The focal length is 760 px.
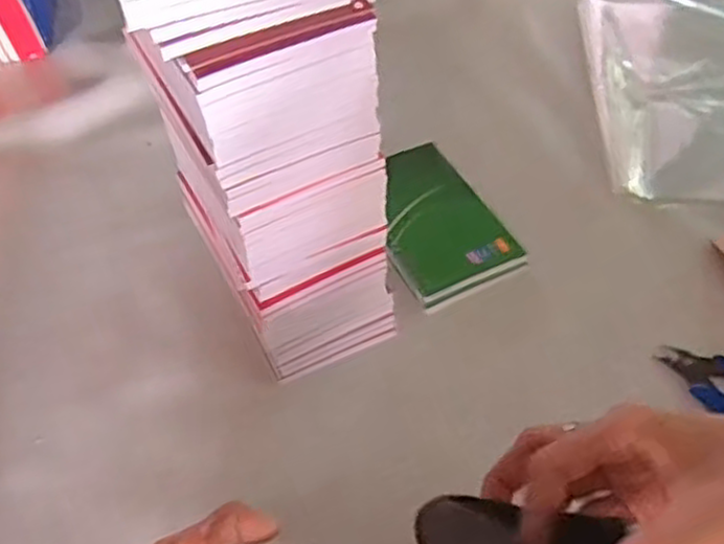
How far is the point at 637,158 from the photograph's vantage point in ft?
1.843

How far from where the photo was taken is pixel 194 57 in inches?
11.93

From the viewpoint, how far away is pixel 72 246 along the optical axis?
531mm

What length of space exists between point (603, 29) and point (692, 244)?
0.783 feet

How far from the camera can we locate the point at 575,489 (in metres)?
0.356

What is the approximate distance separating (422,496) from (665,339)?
7.24 inches

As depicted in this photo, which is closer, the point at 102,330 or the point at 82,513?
the point at 82,513

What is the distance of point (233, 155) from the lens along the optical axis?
0.335m

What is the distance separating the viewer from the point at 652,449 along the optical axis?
318mm

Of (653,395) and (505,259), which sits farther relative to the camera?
(505,259)

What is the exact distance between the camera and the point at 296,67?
32.4 cm

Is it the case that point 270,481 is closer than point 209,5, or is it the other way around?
point 209,5

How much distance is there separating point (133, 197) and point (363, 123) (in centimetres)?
25.2

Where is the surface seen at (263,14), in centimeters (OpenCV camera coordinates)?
(-3.9, -10.3, 30.4)

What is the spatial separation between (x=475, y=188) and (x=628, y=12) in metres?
0.258

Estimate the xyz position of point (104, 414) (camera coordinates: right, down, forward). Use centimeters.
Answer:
(-15.4, 8.5, 45.5)

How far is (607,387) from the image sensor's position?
0.460 metres

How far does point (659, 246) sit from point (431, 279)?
15.6cm

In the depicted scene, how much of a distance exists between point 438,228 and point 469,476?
176 millimetres

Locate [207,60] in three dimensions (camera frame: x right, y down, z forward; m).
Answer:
(-0.062, -0.085, 0.305)

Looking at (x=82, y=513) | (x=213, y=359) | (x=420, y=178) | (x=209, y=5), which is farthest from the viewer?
(x=420, y=178)

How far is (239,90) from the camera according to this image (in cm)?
31.7

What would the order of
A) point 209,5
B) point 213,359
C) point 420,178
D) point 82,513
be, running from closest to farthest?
1. point 209,5
2. point 82,513
3. point 213,359
4. point 420,178
